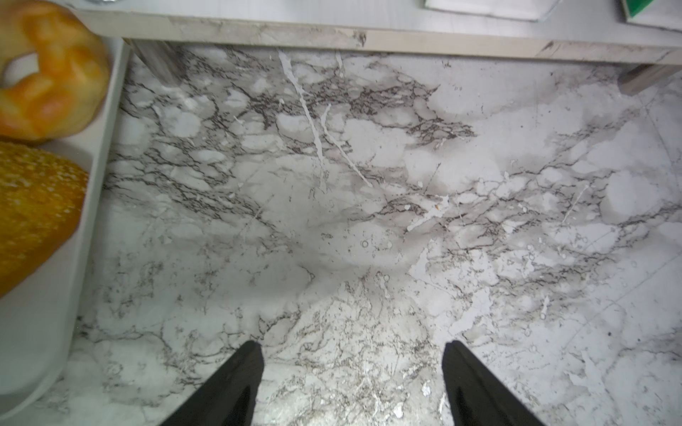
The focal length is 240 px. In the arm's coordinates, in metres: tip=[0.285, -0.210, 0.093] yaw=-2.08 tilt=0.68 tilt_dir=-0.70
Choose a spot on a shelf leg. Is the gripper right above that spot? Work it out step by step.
Shelf leg: pixel (157, 54)
Where the gripper would land: (330, 312)
Gap right in the picture: about -0.125 m
Gap up in the picture: about 0.167 m
Picture right, in the arm's axes = (cos(yaw), sin(yaw)) = (cos(-2.08), sin(-2.08)) = (-0.487, -0.873)
Picture up, in the arm's axes = (-sin(yaw), cos(yaw)) = (0.873, -0.487)
Move = gap right * picture right + gap up * picture up = -0.125 * (-0.487, -0.873) + 0.167 * (0.873, -0.487) = (0.207, 0.028) m
Goal = tip + move = (0.285, -0.210) + (0.207, 0.028) = (0.492, -0.182) m
Distance to move = sqrt(0.207^2 + 0.028^2) = 0.209 m
Lined up (within 0.02 m)? 0.209 >= 0.02, so no
